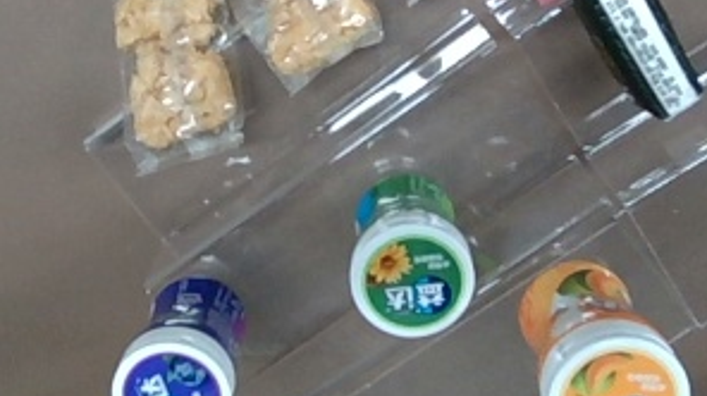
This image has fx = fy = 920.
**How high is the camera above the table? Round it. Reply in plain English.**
The camera is 22 in above the table.

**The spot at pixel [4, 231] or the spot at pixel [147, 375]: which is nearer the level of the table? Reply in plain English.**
Of the spot at pixel [4, 231] and the spot at pixel [147, 375], the spot at pixel [4, 231] is lower.

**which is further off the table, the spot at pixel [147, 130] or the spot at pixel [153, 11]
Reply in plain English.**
Of the spot at pixel [147, 130] and the spot at pixel [153, 11], the spot at pixel [147, 130] is higher.

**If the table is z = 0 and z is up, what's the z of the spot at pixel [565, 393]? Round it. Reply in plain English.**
Measured up from the table, the spot at pixel [565, 393] is at 9 in.

